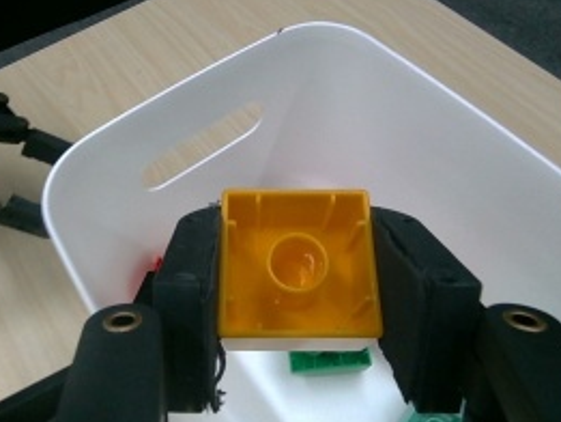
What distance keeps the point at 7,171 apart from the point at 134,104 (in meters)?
0.12

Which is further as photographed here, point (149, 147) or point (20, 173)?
point (20, 173)

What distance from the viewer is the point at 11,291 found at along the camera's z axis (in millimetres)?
320

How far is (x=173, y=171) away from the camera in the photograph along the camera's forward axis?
0.38m

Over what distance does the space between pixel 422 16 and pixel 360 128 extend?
0.27 meters

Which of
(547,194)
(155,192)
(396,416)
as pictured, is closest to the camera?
(547,194)

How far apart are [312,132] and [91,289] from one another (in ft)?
0.59

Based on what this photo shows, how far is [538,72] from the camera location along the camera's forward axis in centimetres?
44.4

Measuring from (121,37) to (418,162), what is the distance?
1.103ft

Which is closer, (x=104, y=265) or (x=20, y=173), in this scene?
(x=104, y=265)

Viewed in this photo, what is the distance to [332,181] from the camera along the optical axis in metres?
0.34

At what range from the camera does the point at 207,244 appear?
85mm

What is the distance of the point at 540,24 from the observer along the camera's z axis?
4.823ft

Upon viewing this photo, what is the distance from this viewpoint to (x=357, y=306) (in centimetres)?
9.5

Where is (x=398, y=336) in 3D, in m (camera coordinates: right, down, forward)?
(0.021, 0.022, 0.084)

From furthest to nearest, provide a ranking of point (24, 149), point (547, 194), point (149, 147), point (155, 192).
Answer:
point (24, 149) → point (155, 192) → point (149, 147) → point (547, 194)

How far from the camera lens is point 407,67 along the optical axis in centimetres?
23.1

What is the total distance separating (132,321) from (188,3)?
19.00 inches

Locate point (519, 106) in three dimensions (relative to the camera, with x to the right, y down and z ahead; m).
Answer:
(0.209, -0.092, 0.422)

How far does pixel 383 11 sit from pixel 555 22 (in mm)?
1293

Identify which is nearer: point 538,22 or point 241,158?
point 241,158

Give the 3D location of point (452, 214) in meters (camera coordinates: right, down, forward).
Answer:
(0.095, 0.002, 0.265)

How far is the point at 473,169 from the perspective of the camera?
235mm
